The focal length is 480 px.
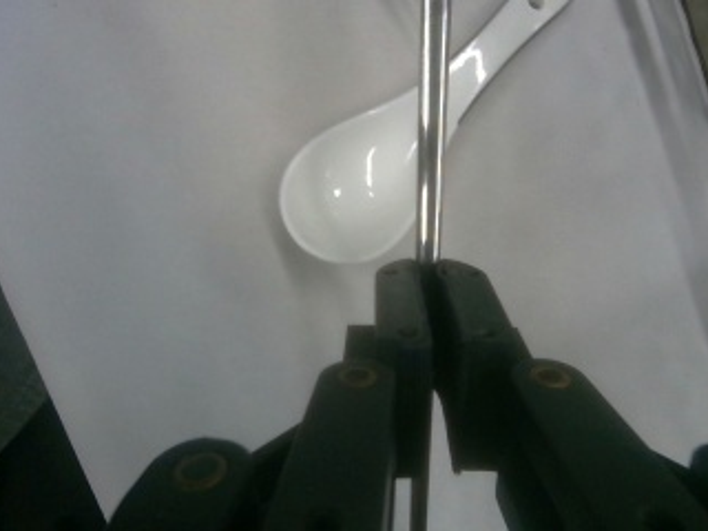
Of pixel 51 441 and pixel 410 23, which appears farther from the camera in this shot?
pixel 51 441

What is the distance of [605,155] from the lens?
0.572ft

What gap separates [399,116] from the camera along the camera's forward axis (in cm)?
15.9

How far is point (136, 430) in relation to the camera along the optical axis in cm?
17.0

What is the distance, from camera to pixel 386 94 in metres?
0.170

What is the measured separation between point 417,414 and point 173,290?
12.5 centimetres

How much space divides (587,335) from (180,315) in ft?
0.487

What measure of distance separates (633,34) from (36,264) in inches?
8.97

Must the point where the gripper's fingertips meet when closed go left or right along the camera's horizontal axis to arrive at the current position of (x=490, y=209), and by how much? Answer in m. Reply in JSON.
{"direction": "right", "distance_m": 0.034}

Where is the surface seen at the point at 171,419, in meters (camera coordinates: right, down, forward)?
(-0.063, 0.053, 0.171)

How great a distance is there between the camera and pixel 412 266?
89 millimetres

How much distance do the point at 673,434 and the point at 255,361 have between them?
16.3 cm

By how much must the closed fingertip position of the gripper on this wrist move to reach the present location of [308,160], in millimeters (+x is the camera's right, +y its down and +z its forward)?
(-30, -40, 42)

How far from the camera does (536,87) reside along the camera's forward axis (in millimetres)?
172

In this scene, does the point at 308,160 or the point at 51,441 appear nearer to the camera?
the point at 308,160

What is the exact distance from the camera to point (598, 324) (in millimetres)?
177

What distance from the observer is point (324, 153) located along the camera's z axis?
155mm

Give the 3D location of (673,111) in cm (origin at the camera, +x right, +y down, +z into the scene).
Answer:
(12.2, -5.9, 17.5)

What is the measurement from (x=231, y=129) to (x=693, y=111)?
0.173 metres

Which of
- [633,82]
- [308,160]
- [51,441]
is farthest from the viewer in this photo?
[51,441]

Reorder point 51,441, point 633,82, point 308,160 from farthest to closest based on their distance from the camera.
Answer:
1. point 51,441
2. point 633,82
3. point 308,160

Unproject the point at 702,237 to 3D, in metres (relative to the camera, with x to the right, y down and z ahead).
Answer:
(0.135, -0.011, 0.177)

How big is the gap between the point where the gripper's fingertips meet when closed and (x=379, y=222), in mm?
49

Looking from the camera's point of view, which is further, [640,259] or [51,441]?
[51,441]

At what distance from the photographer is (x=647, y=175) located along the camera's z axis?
175 mm

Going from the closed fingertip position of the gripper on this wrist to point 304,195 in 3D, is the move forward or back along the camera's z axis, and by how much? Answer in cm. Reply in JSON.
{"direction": "forward", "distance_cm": 3.9}

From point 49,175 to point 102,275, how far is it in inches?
1.46
